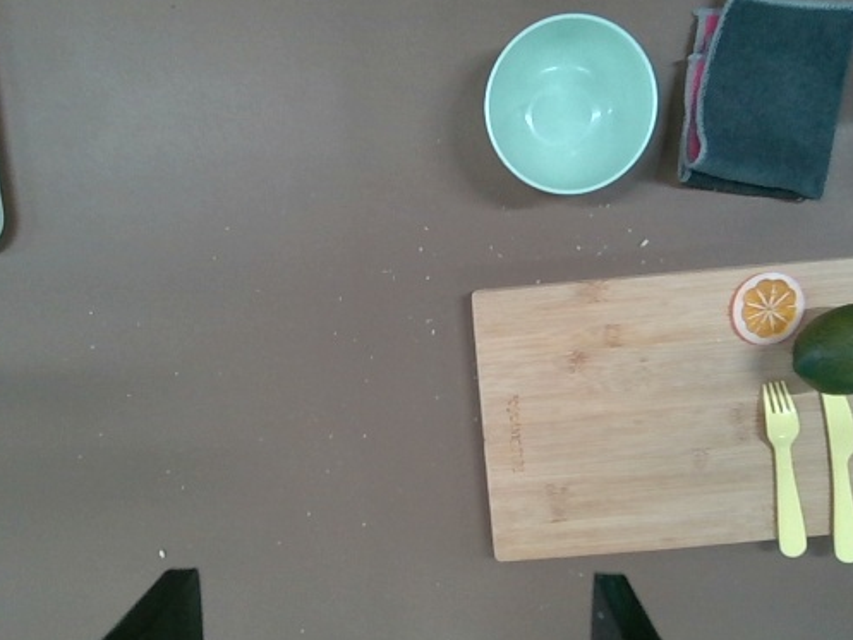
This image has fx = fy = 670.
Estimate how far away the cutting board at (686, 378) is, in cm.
58.1
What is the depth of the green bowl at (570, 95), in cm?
44.9
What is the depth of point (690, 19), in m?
0.49
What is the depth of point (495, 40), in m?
0.50
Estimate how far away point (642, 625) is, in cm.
12.4
